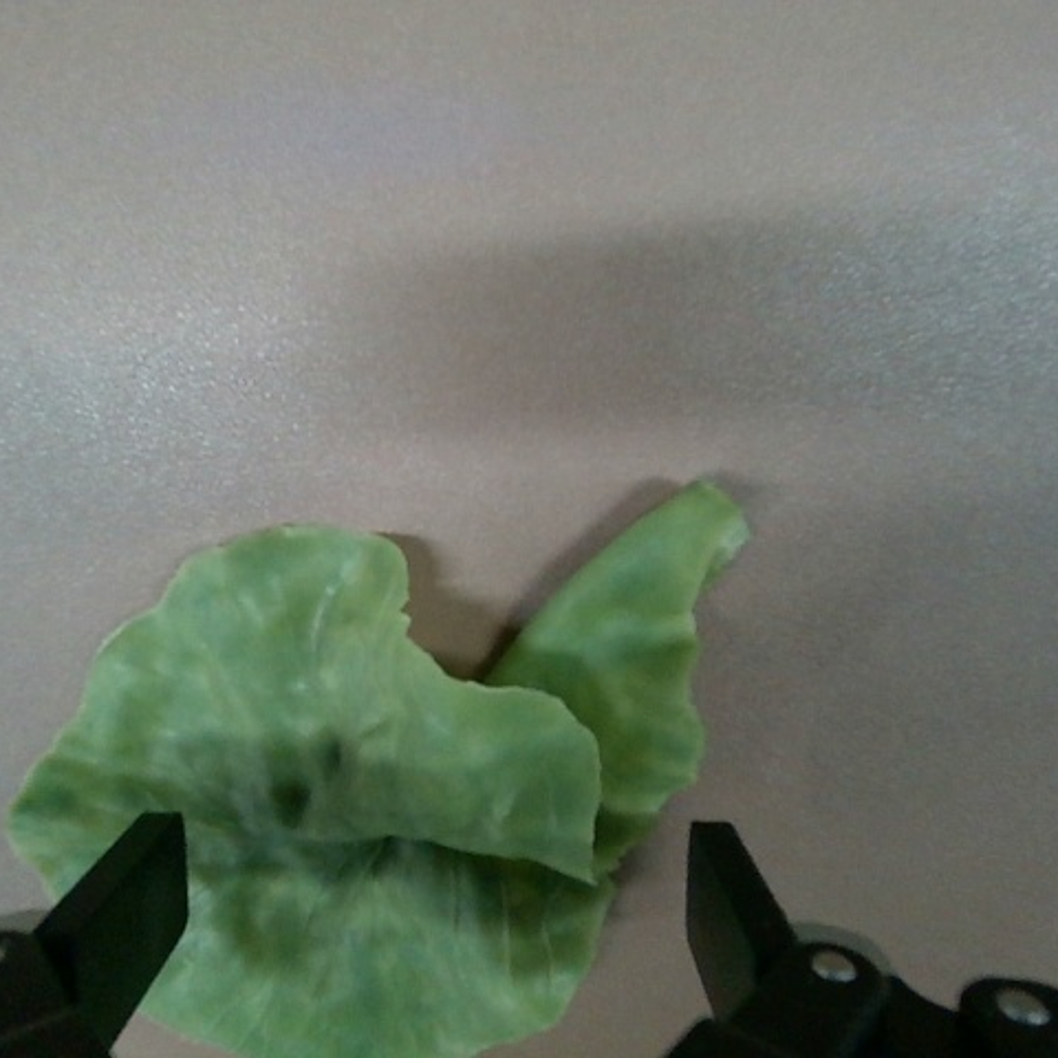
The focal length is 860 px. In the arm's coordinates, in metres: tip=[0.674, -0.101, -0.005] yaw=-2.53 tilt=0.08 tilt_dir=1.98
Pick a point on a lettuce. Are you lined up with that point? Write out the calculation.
Lettuce: at (351, 816)
Where the gripper would land: (438, 861)
Offset right in the image ≈ -0.014 m
Offset up in the image ≈ 0.016 m
Image right, in the arm's axes = (cos(yaw), sin(yaw)) = (cos(-2.53), sin(-2.53)) = (-0.819, -0.574)
Image up, in the arm's axes = (-sin(yaw), cos(yaw)) = (0.574, -0.819)
Move = offset right * image right + offset up * image up = -0.014 * (-0.819, -0.574) + 0.016 * (0.574, -0.819) = (0.021, -0.005) m
Target = tip + move = (0.674, -0.101) + (0.021, -0.005) = (0.695, -0.106) m
Distance to move = sqrt(0.021^2 + (-0.005)^2) = 0.022 m
Lined up (within 0.02 m)? 0.022 >= 0.02, so no
